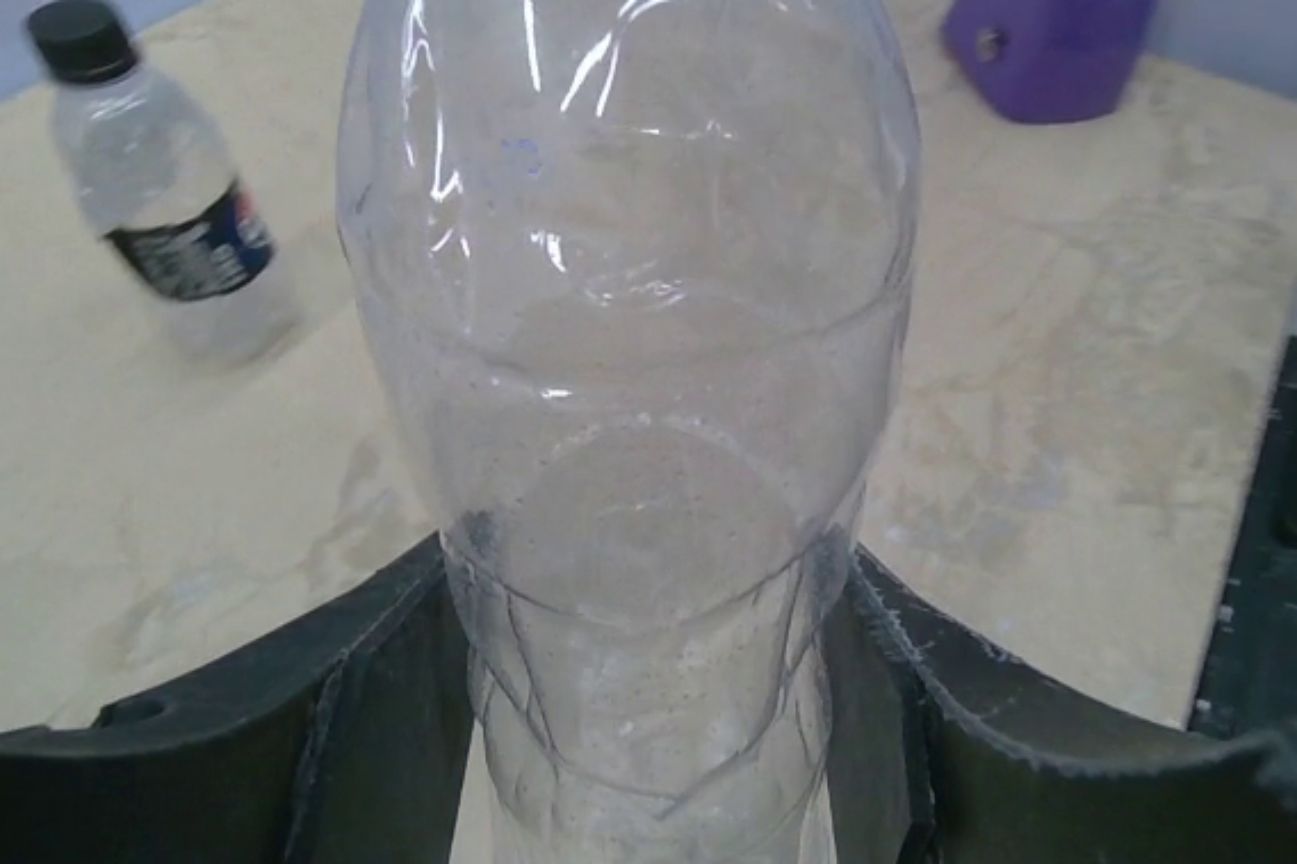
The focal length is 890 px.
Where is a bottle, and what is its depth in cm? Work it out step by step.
Pixel: (160, 190)
Edges: (64, 0), (244, 359)
Size in the image = sqrt((244 - 64)^2 + (359 - 0)^2) = 402 px
True size ≈ 15.9 cm
Distance from the camera = focal length * true size / size in the image = 890 * 15.9 / 402 = 35.2 cm
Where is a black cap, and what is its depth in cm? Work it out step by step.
Pixel: (78, 35)
Edges: (63, 1), (102, 84)
Size in the image = sqrt((102 - 63)^2 + (84 - 1)^2) = 92 px
True size ≈ 3.0 cm
Distance from the camera = focal length * true size / size in the image = 890 * 3.0 / 92 = 29.0 cm
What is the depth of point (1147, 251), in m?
0.478
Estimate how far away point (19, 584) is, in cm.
33.7
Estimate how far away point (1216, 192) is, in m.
0.512
